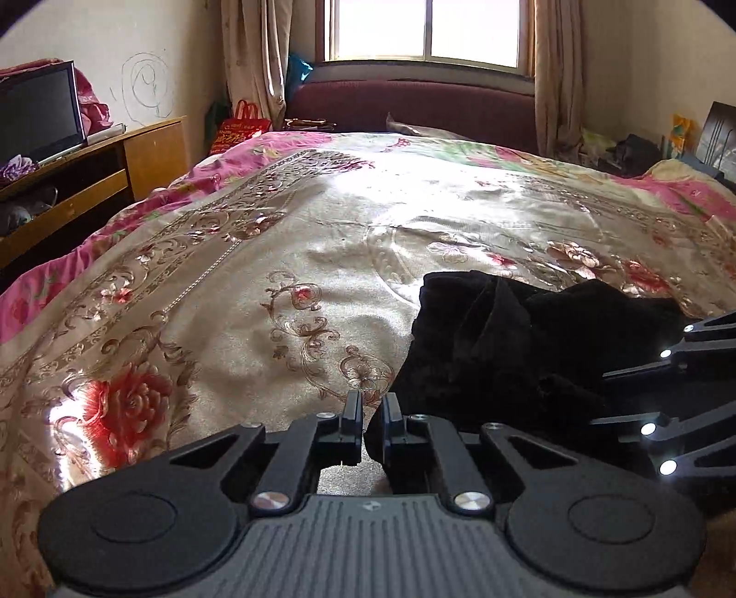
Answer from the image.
pixel of the maroon headboard: (414, 106)
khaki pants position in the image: khaki pants not visible
red bag pixel: (239, 129)
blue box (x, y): not in frame
bed pixel: (321, 257)
